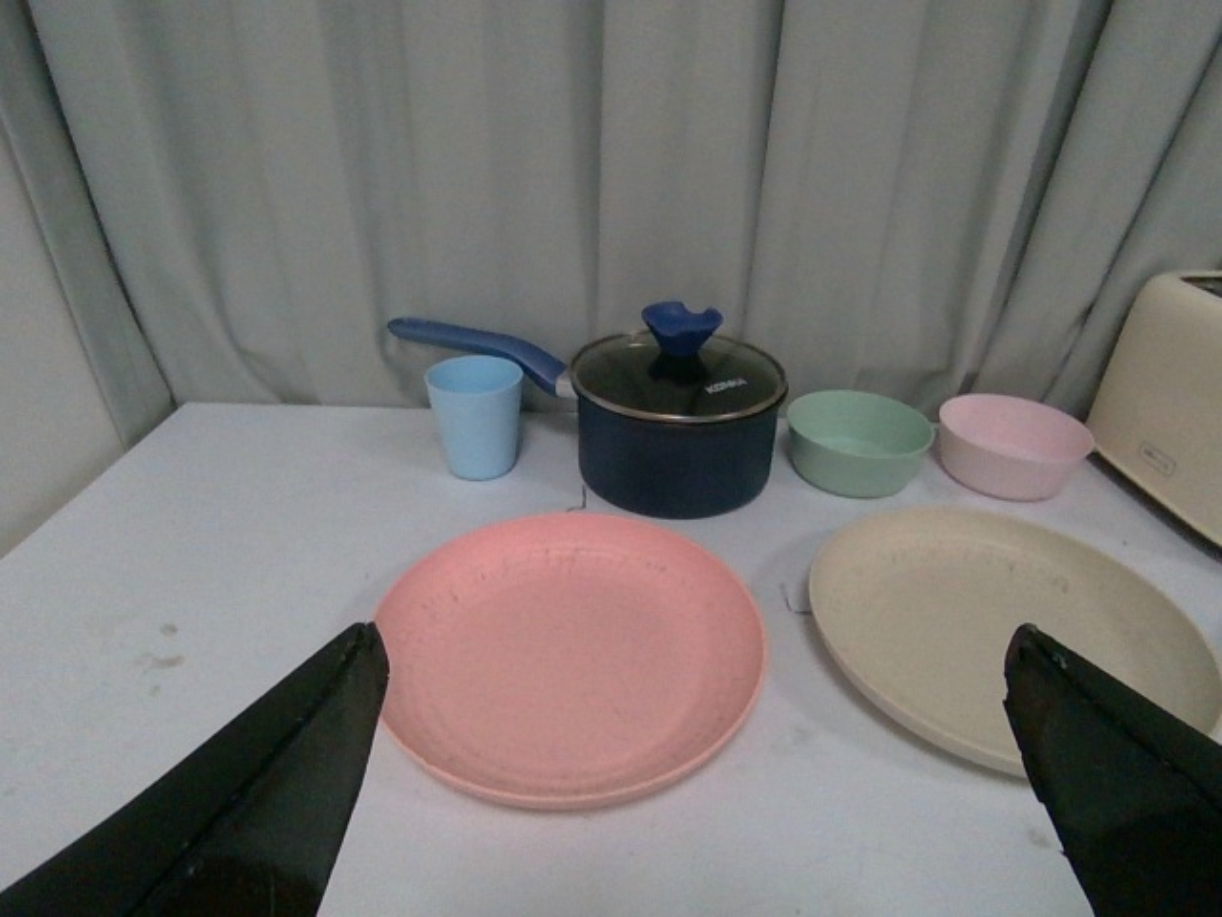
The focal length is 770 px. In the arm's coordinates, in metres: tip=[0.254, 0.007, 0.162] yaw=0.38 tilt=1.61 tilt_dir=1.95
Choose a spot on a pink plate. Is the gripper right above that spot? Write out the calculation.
Pink plate: pixel (569, 656)
Spot straight below the gripper: below the picture
Gap right in the picture: about -0.024 m
Gap up in the picture: about 0.274 m
Picture right, in the arm's axes = (cos(yaw), sin(yaw)) = (cos(0.38), sin(0.38)) = (0.929, 0.371)
Picture up, in the arm's axes = (-sin(yaw), cos(yaw)) = (-0.371, 0.929)
Move = gap right * picture right + gap up * picture up = -0.024 * (0.929, 0.371) + 0.274 * (-0.371, 0.929) = (-0.124, 0.246) m
New position = tip + move = (0.254, 0.007) + (-0.124, 0.246) = (0.130, 0.253) m
Length of the move = sqrt((-0.124)^2 + 0.246^2) = 0.275 m
Lined up (within 0.02 m)? 0.275 >= 0.02, so no
